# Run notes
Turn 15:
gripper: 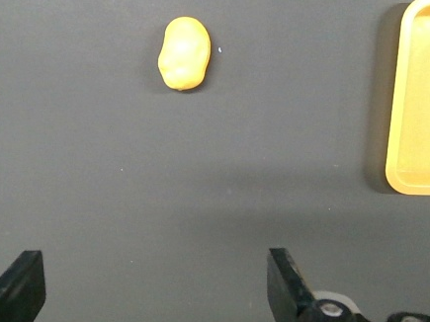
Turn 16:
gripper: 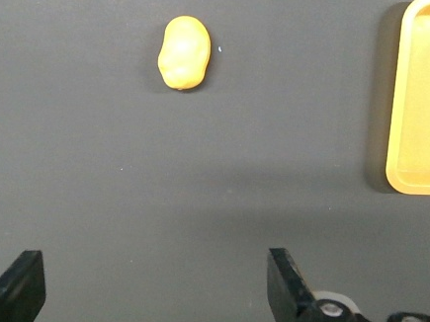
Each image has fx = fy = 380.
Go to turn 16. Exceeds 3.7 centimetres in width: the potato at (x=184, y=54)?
yes

